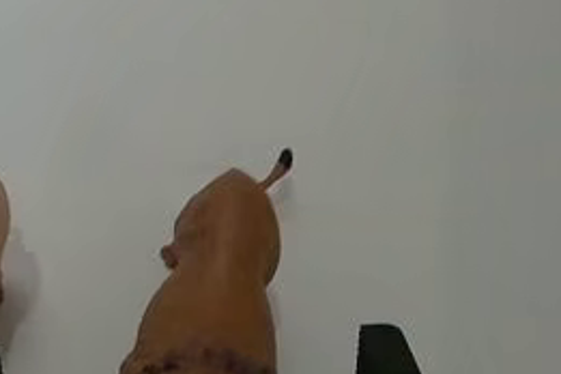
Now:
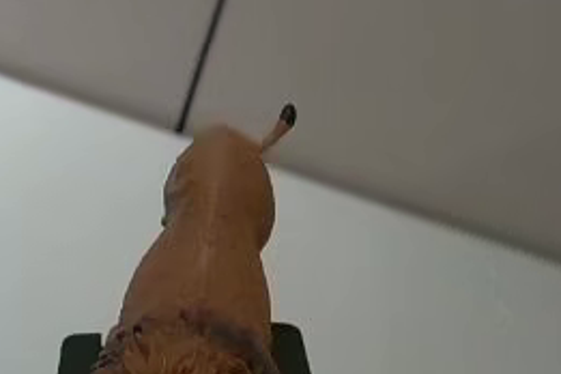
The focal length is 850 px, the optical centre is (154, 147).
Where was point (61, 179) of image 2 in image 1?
out of view
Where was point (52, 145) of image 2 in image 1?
out of view
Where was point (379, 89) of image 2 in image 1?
out of view
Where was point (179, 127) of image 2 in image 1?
out of view
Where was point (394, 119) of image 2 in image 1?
out of view
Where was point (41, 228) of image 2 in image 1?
out of view
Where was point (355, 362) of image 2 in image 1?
out of view
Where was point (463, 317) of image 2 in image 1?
out of view
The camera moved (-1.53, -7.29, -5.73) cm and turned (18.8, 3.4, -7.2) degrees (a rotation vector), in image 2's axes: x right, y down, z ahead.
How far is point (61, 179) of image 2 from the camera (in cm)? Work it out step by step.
In image 1: out of view, so can't triangulate
Depth ≈ 45.4 cm
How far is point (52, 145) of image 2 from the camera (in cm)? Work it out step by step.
In image 1: out of view, so can't triangulate
Depth ≈ 47.4 cm
